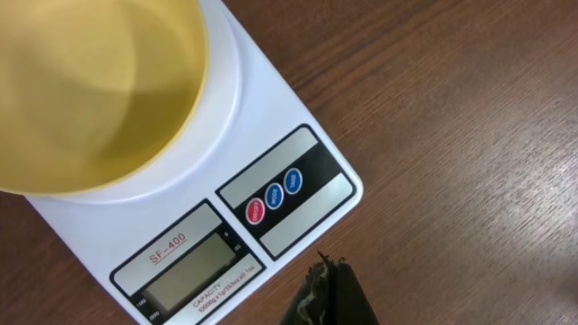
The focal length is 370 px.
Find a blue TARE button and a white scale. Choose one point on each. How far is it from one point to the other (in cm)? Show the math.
Blue TARE button: pixel (294, 176), depth ~ 22.3 cm
White scale: pixel (183, 236), depth ~ 21.0 cm
Offset in the image plane ~ 7.1 cm
Depth offset = 22.3 - 21.0 = 1.3 cm
Distance = sqrt(offset in the image plane**2 + depth offset**2) = sqrt(7.1**2 + 1.3**2) = 7.2 cm
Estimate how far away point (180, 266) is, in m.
0.21
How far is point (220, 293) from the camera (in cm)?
21.6
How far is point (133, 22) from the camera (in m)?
0.19
